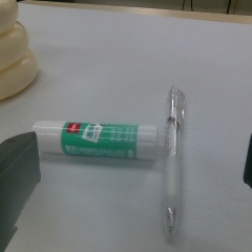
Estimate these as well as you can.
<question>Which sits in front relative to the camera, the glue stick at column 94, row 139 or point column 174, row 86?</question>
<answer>The glue stick at column 94, row 139.</answer>
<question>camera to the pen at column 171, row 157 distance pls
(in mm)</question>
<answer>Approx. 170 mm.</answer>
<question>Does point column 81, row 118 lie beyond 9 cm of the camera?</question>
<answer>Yes.</answer>
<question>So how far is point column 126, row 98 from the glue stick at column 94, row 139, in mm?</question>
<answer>Approx. 81 mm.</answer>
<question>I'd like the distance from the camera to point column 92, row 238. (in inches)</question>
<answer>Approx. 5.3 in.</answer>
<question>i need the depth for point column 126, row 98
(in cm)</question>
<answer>Approx. 23.3 cm.</answer>
